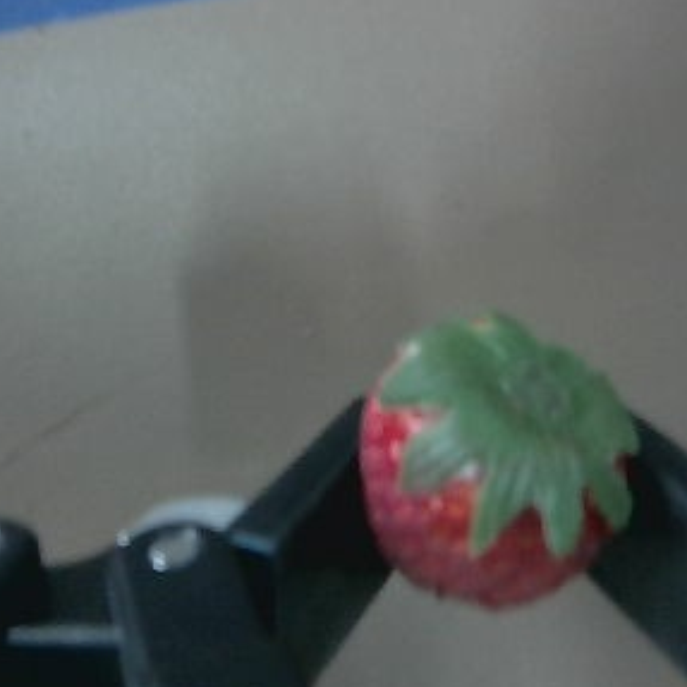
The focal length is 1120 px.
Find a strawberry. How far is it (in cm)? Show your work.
Position in the image: (496, 446)
Endpoints: (374, 388), (603, 541)
Apparent size = √((603 − 374)² + (541 − 388)²) = 275 px
True size ≈ 3.1 cm
Distance from the camera = focal length × true size ÷ apparent size = 1120 × 3.1 ÷ 275 = 12.6 cm
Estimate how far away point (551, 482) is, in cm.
12.2
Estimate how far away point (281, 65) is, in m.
0.15
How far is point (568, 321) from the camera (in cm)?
16.4
